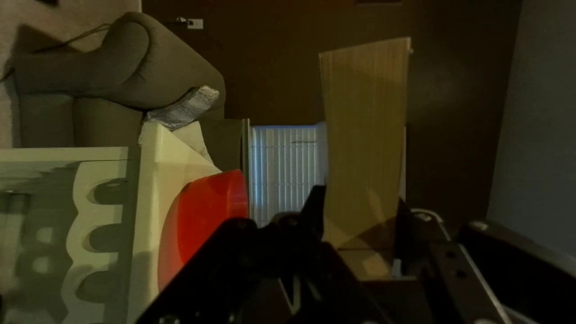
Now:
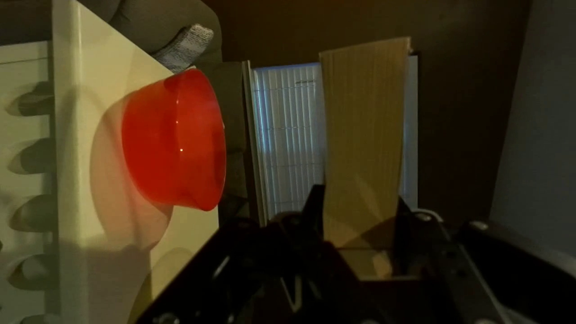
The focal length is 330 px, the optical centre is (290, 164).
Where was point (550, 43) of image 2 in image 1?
[525, 125]
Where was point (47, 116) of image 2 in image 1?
[121, 206]
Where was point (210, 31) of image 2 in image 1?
[216, 92]
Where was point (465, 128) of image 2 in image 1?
[450, 195]
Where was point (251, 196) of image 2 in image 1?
hidden
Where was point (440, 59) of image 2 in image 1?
[427, 131]
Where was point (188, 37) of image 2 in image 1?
[196, 96]
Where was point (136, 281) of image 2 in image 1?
out of view
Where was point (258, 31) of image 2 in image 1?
[260, 93]
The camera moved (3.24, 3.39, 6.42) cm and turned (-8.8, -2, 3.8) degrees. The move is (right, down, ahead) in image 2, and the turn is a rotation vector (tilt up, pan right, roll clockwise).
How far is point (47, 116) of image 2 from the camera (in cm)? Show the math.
In image 1: (121, 206)
Lens distortion: small
Corrected for the turn = (121, 206) rotated by (8.8, 2, -3.8) degrees = (138, 165)
Shift in x = 138 - 47 = 91 px
Pixels from centre = 138 - 290 = -152 px
Depth = (focal length · move right - pixels from centre · move ahead) / shift = (330 · 3.24 - (-152) · 6.42) / 91 = (1069.2 - (-975.84)) / 91 = 2045.04 / 91 = 22.5 cm
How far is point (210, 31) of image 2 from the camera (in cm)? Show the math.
In image 1: (216, 92)
Lens distortion: small
Corrected for the turn = (216, 92) rotated by (8.8, 2, -3.8) degrees = (218, 42)
Shift in y = 42 - 31 = 11 px
Pixels from centre = 42 - 164 = -122 px
Depth = (focal length · move down - pixels from centre · move ahead) / shift = (330 · 3.39 - (-122) · 6.42) / 11 = (1118.7 - (-783.24)) / 11 = 1901.94 / 11 = 172.9 cm
